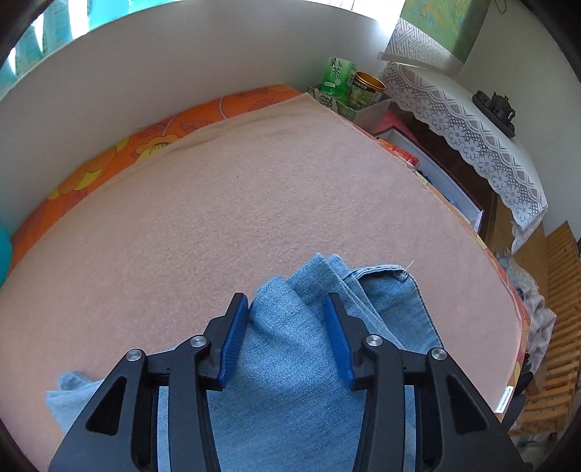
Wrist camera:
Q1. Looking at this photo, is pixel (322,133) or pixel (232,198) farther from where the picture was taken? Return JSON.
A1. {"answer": "pixel (322,133)"}

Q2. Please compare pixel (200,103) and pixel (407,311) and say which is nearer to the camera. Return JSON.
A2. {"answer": "pixel (407,311)"}

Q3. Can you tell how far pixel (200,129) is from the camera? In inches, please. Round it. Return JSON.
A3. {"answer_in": 10}

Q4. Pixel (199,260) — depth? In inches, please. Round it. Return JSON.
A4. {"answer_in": 7}

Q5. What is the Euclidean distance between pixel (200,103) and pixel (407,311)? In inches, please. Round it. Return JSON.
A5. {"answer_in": 15}

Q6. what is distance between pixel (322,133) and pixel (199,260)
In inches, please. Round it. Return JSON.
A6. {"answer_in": 9}

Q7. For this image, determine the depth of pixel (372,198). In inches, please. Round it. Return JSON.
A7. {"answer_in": 9}

